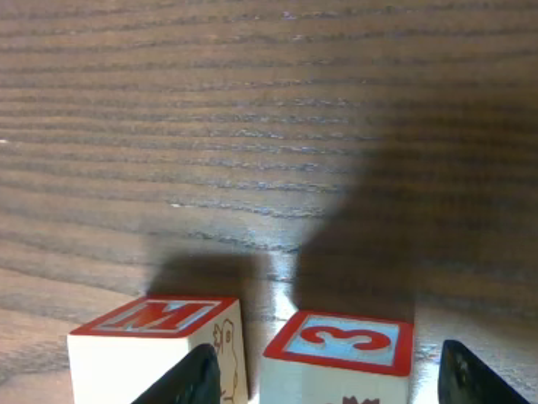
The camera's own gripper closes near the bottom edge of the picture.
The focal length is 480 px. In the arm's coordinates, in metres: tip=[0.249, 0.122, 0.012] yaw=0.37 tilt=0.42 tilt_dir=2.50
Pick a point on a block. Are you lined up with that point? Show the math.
Block: at (336, 360)
Going straight down, the gripper lands at: (319, 384)
Gap right in the image ≈ 0.003 m
Gap up in the image ≈ 0.005 m
Image right, in the arm's axes = (cos(yaw), sin(yaw)) = (cos(0.37), sin(0.37)) = (0.932, 0.362)
Image up, in the arm's axes = (-sin(yaw), cos(yaw)) = (-0.362, 0.932)
Move = gap right × image right + gap up × image up = 0.003 × (0.932, 0.362) + 0.005 × (-0.362, 0.932) = (0.001, 0.006) m
Target = tip + move = (0.249, 0.122) + (0.001, 0.006) = (0.250, 0.128) m
Distance to move = √(0.001² + 0.006²) = 0.006 m
Lined up (within 0.02 m)? 0.006 < 0.02, so yes
